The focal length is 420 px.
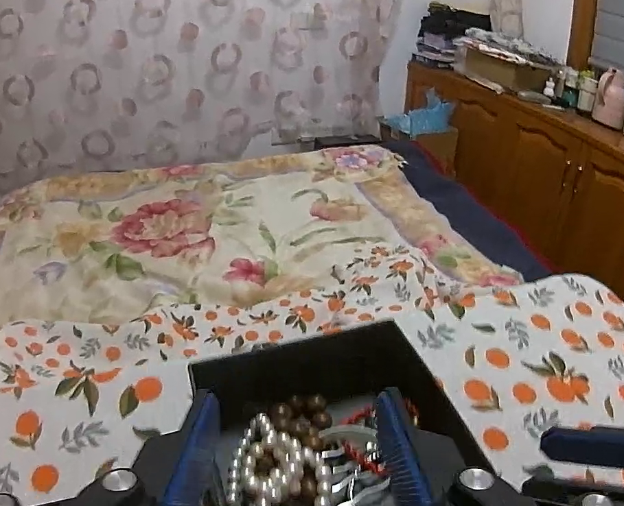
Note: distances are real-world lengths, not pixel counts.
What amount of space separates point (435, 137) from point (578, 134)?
2.243 feet

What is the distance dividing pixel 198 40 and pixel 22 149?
96.0cm

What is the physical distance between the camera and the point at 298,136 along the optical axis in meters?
2.126

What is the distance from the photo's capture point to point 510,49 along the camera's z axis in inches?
58.59

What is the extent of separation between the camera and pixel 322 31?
1.853 meters

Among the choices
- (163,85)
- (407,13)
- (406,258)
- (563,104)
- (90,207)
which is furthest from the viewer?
(407,13)

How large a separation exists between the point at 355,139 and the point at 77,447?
2.055 meters

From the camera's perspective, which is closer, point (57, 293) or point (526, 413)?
point (526, 413)

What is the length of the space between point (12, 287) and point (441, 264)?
3.023 feet

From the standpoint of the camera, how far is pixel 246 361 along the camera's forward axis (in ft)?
0.760

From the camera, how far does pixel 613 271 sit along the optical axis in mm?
1202

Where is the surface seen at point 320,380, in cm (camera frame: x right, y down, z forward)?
(0.6, 8.0, 25.7)

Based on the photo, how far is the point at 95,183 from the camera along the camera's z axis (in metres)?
1.168

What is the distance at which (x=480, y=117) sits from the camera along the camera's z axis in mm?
1710

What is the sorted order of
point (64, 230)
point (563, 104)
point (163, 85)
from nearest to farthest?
point (64, 230) < point (563, 104) < point (163, 85)

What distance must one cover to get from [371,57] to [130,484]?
2209 millimetres

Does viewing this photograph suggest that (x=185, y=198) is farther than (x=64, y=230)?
Yes

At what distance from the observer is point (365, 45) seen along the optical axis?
76.34 inches

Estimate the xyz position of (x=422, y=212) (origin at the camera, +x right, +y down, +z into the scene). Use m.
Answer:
(0.294, -0.112, 1.100)

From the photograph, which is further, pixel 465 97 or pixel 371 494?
pixel 465 97

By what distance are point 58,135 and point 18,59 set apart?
0.430 m

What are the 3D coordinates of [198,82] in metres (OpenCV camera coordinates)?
(-0.520, -0.804, 1.809)

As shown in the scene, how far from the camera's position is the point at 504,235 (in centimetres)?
102.6
